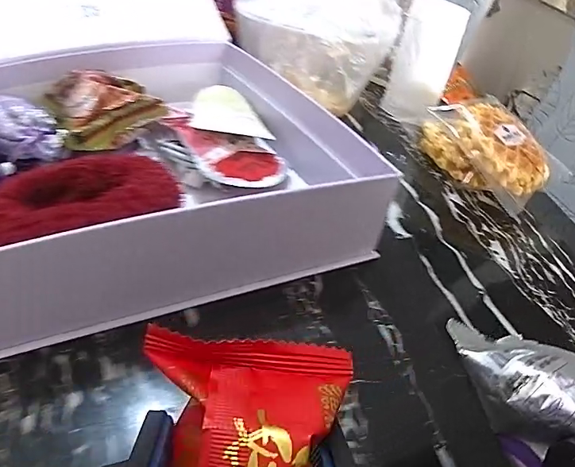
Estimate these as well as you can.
In this photo, of the open lilac box at 160,271 and the purple pouch at 9,128, the more distant one is the purple pouch.
The actual distance between the silver bag at 565,398 and the open lilac box at 160,271 is close to 0.167 m.
Looking at the silver bag at 565,398 and the surface at 302,322, what sits nearer the lens is the silver bag at 565,398.
The range from the camera to the surface at 210,281 is 0.230 m.
